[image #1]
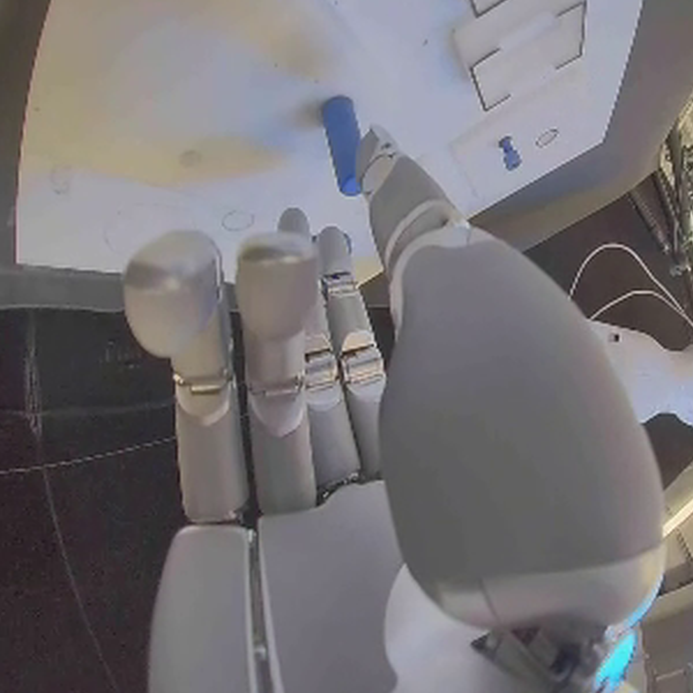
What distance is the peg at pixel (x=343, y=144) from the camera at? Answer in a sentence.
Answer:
In this image, the depth of the peg at pixel (x=343, y=144) is roughly 13.0 centimetres.
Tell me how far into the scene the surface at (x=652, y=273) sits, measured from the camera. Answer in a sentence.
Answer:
From the viewpoint of this photo, the surface at (x=652, y=273) is 49.3 centimetres away.
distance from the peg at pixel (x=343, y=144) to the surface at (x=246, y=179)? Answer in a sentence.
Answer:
distance from the peg at pixel (x=343, y=144) to the surface at (x=246, y=179) is roughly 8.4 centimetres
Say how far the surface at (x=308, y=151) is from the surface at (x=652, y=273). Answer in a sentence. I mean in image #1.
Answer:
The surface at (x=308, y=151) and the surface at (x=652, y=273) sit about 81.4 centimetres from each other.
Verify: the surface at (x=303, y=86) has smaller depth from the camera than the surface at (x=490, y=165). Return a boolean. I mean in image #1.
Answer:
True
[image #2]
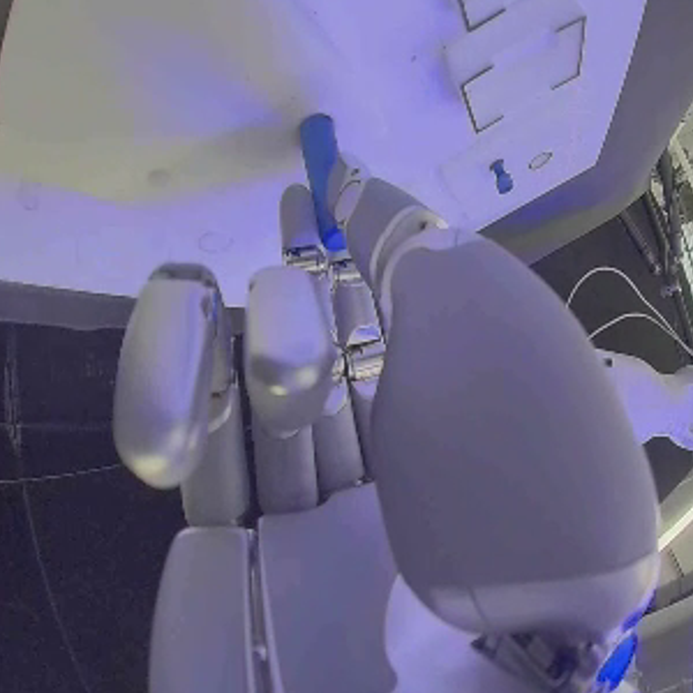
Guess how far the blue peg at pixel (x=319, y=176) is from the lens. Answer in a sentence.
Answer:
The range from the camera to the blue peg at pixel (x=319, y=176) is 12.4 centimetres.
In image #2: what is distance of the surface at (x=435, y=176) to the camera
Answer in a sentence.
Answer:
The surface at (x=435, y=176) lies at roughly 20.8 centimetres from the camera.
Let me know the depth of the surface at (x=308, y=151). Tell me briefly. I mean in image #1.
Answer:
The depth of the surface at (x=308, y=151) is 17.7 centimetres.
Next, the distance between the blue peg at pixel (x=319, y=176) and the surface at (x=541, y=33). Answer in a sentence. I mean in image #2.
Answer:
The distance separating the blue peg at pixel (x=319, y=176) and the surface at (x=541, y=33) is roughly 11.6 centimetres.
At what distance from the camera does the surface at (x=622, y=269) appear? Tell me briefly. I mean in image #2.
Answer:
The surface at (x=622, y=269) sits 53.8 centimetres from the camera.
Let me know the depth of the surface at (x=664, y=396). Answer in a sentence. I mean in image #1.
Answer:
From the lens, the surface at (x=664, y=396) is about 28.9 centimetres away.
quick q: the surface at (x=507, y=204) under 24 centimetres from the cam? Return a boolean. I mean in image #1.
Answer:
False
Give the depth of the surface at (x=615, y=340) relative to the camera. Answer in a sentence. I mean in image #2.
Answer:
The surface at (x=615, y=340) appears at a camera distance of 56.1 centimetres.
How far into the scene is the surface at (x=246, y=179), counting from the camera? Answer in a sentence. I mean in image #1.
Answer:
In camera coordinates, the surface at (x=246, y=179) has a depth of 18.4 centimetres.
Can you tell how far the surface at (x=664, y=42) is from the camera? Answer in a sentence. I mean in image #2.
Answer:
The z-distance from the camera to the surface at (x=664, y=42) is 9.7 centimetres.
